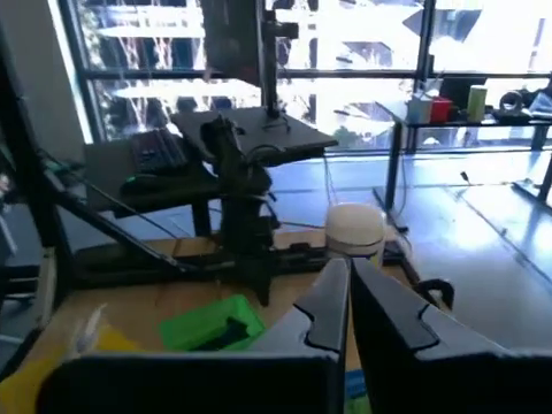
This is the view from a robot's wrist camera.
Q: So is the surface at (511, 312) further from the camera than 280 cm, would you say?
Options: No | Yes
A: No
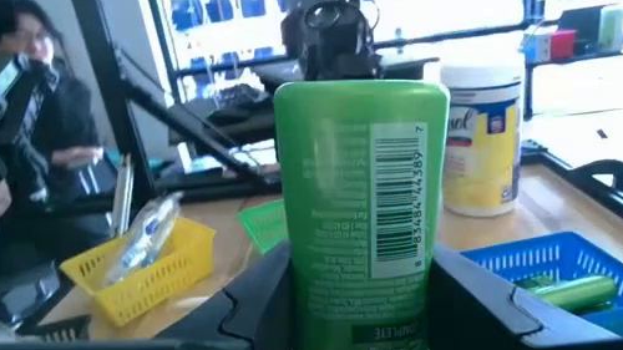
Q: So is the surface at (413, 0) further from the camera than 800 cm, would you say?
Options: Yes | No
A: No
